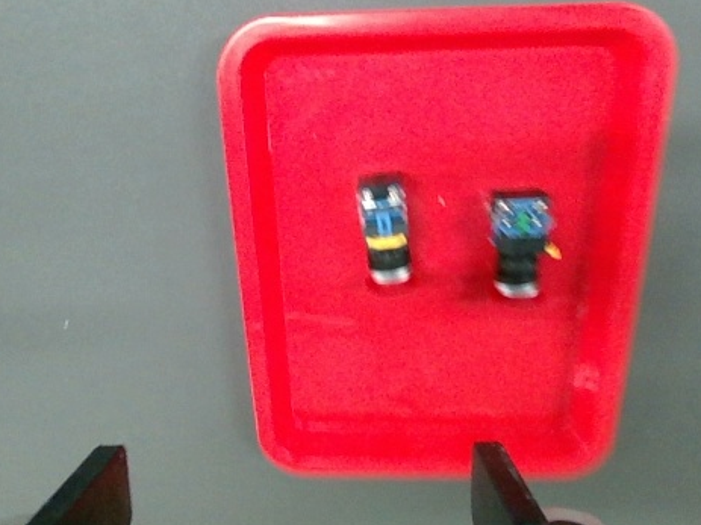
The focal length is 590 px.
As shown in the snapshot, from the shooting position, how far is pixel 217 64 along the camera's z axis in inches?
14.54

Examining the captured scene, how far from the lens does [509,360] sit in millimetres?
441

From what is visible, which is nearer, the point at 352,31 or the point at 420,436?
the point at 352,31

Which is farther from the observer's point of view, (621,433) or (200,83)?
(621,433)

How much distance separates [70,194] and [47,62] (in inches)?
3.47

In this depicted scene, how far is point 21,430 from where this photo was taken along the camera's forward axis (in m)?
0.487

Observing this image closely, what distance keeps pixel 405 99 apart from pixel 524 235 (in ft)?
0.377

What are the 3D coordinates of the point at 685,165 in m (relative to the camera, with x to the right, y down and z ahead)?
(0.217, -0.063, 0.382)

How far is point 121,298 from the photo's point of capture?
43.5cm

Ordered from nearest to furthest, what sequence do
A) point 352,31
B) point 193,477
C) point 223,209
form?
point 352,31
point 223,209
point 193,477

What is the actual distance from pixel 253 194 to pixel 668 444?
375mm

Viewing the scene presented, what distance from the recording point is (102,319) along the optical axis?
0.443 meters

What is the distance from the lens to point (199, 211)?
40.7cm

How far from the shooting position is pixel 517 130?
379 mm

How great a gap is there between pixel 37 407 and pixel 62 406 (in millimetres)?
23

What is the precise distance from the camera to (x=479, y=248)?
41.0 centimetres

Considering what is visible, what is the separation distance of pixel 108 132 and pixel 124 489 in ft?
0.978

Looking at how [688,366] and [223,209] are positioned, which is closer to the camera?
[223,209]

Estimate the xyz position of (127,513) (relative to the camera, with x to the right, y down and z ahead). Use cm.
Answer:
(-5.7, 6.4, 14.9)

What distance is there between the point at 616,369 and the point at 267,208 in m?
0.269

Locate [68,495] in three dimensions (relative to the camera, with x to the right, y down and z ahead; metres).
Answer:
(-0.060, 0.050, 0.123)

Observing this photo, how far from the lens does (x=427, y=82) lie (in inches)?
14.54

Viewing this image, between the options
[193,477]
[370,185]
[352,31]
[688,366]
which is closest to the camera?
[352,31]
